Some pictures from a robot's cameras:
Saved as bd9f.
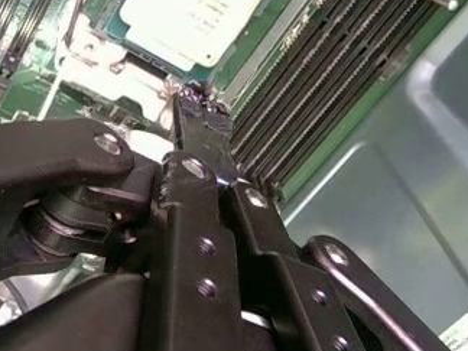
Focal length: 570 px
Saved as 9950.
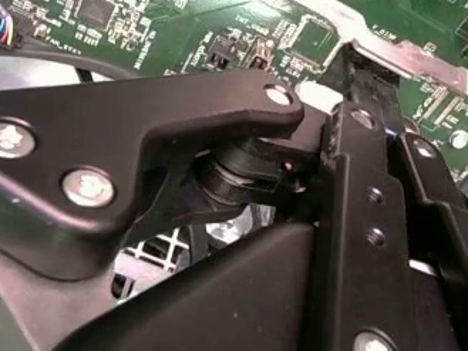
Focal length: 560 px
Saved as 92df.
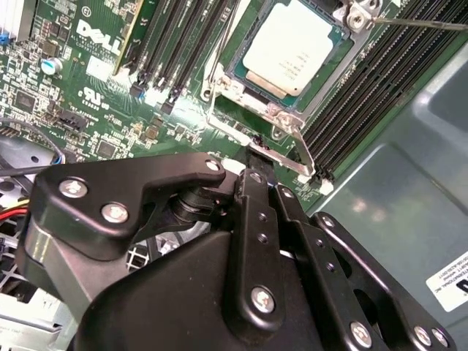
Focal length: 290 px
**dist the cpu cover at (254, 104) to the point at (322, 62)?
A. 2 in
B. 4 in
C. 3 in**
A.

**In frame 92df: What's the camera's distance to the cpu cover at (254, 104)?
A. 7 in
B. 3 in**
A.

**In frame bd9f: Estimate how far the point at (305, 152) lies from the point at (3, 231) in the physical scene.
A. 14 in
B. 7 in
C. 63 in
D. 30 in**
B.

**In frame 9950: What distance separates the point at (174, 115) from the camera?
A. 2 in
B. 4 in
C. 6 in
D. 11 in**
B.

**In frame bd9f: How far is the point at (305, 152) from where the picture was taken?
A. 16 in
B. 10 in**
B.

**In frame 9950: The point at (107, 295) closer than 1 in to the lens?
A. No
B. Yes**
A.

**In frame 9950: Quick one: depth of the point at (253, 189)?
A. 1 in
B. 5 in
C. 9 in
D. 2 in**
B.

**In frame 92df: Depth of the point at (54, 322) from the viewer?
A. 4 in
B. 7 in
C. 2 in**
B.

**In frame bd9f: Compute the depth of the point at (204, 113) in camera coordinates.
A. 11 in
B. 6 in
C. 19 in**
B.

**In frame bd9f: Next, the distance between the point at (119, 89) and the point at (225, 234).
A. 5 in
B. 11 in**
A.

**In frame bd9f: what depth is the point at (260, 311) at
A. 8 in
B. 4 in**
B.

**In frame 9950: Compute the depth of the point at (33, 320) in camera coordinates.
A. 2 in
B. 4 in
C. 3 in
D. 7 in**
C.

